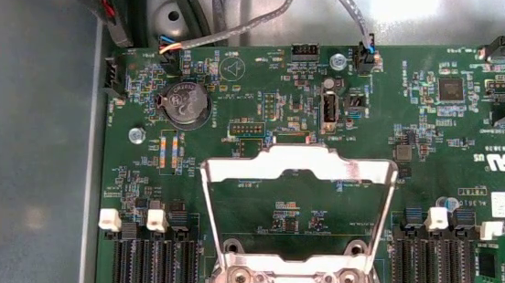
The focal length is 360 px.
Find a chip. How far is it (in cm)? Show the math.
Pixel: (450, 86)
Edge pixels: (439, 89), (463, 89)
Span in the image = 463 - 439 = 24 px
Real span ~ 1.1 cm
Distance from the camera = focal length * real span / span in the image = 360 * 1.1 / 24 = 16.5 cm
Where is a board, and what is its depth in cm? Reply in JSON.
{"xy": [425, 109], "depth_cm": 16.6}
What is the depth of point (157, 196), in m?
0.168
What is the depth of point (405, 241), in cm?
15.7
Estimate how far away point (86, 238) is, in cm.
16.1
